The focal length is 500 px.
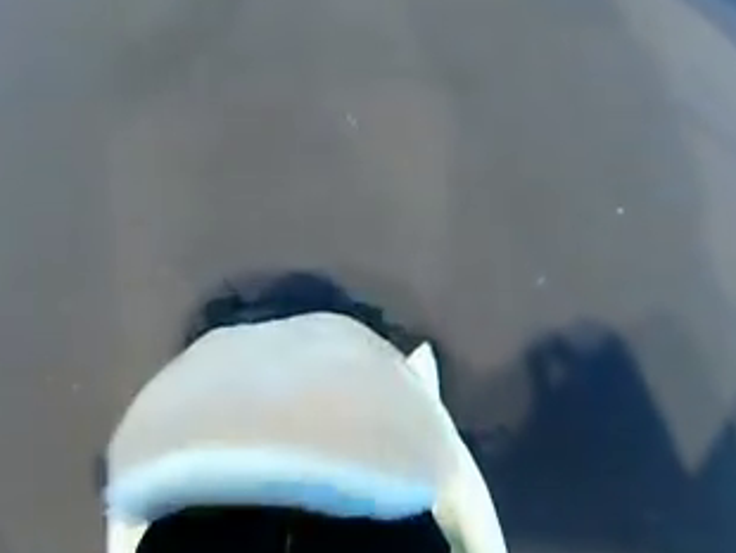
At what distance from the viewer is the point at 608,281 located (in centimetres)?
18.8

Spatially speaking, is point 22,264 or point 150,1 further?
point 150,1

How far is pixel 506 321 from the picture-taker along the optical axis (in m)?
0.182

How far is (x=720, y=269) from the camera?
0.194 m

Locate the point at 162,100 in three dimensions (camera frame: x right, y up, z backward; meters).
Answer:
(-0.084, 0.074, -0.189)

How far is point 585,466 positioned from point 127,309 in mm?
187

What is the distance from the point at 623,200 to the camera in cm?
19.5

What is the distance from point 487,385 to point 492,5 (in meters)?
0.169

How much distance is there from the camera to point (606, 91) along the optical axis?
205 mm

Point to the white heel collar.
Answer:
(281,423)

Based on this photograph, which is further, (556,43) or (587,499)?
(556,43)

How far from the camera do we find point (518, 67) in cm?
20.3

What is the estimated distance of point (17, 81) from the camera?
0.187 metres

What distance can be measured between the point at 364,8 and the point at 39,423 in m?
0.225

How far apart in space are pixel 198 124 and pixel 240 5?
6.4 centimetres

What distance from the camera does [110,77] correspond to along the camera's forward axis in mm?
190

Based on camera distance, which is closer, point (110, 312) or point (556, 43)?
point (110, 312)

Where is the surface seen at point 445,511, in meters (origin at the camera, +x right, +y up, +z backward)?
(0.016, -0.046, -0.090)
